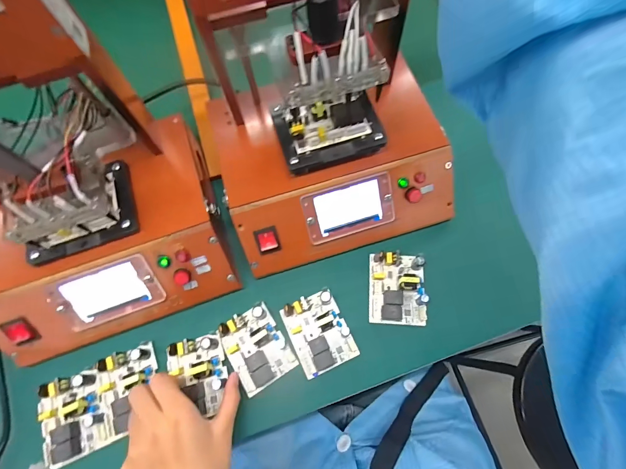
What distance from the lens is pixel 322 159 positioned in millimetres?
345

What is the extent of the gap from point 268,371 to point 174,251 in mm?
162

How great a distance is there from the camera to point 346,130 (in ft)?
1.11

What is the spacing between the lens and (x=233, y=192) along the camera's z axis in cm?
35.1

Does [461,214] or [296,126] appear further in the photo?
[461,214]

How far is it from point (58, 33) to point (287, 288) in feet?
1.09

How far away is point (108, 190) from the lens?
34.7 centimetres

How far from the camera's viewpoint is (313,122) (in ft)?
1.17

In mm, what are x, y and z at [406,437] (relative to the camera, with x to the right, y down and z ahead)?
(112, 245, 398)

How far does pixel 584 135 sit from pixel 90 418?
1.492 ft

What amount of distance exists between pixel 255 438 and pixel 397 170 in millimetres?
417

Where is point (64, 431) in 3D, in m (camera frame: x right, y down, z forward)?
(-0.250, 0.199, 0.333)

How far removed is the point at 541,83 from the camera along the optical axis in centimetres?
16.4

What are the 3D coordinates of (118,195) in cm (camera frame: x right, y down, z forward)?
(-20.6, -4.1, 35.0)

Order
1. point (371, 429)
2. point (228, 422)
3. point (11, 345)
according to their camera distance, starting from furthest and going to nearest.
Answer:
point (371, 429), point (11, 345), point (228, 422)

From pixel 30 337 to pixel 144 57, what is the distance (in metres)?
0.47

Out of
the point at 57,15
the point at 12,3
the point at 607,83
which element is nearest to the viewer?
the point at 607,83

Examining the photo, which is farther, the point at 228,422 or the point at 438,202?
the point at 438,202

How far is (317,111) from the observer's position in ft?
1.13

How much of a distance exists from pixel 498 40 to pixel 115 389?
1.460 feet

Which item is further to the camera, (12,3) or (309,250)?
(309,250)

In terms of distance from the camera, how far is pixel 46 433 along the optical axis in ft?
1.10

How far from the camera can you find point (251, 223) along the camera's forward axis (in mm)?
356
